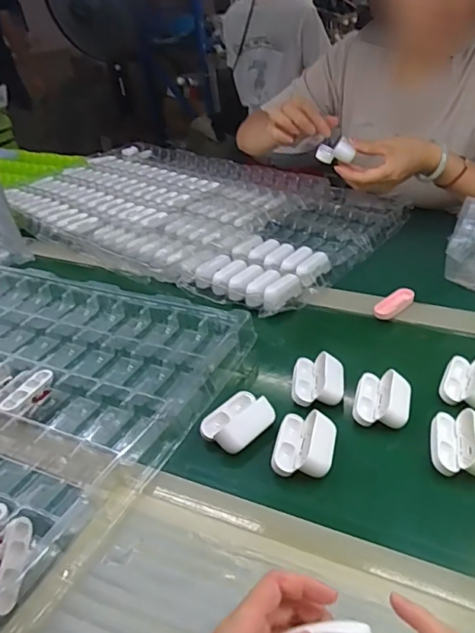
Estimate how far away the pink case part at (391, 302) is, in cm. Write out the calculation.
Opposite edges: (375, 318), (412, 290)
Real size ≈ 5.9 cm
Size in pixels = √((412 - 375)² + (318 - 290)²) = 46 px
Focal length ≈ 510 px
Distance = focal length · real size / size in pixels = 510 · 5.9 / 46 = 65.4 cm
